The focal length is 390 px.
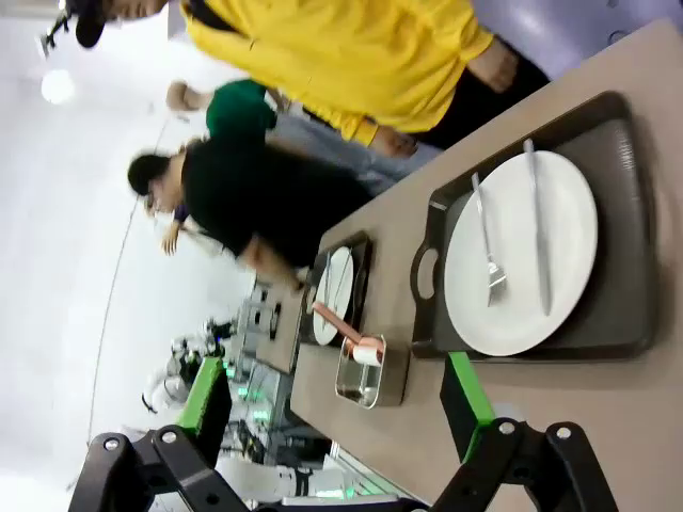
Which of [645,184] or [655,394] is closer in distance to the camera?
[655,394]

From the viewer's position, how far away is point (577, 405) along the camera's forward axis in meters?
0.319

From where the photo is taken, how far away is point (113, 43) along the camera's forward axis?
331.4 centimetres

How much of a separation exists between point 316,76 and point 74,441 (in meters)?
5.446

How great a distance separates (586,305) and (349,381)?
51.4 centimetres

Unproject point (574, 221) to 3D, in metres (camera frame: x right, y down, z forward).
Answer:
(0.255, -0.046, 0.371)

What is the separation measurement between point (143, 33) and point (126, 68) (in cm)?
64.4

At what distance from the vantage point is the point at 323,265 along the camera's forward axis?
119.1 cm

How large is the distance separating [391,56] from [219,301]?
441.4 centimetres

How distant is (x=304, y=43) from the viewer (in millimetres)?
693

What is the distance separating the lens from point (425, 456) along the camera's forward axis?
51.5 centimetres

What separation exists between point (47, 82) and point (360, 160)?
13.420ft

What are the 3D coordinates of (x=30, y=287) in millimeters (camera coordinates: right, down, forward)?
(-3940, 305, 3742)

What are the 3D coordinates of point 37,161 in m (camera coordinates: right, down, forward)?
(-3.930, -1.313, 3.757)

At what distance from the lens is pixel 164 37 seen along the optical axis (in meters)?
3.337

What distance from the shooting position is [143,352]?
14.284 ft

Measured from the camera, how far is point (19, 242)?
3.679 metres

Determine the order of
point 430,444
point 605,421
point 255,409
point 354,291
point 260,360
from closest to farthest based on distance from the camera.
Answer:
point 605,421, point 430,444, point 354,291, point 255,409, point 260,360

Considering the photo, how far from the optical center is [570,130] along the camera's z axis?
0.397 metres

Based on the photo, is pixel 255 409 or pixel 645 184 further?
pixel 255 409

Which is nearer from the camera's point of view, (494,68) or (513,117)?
(513,117)

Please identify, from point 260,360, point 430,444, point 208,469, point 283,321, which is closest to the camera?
point 208,469

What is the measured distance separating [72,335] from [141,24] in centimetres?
376.6
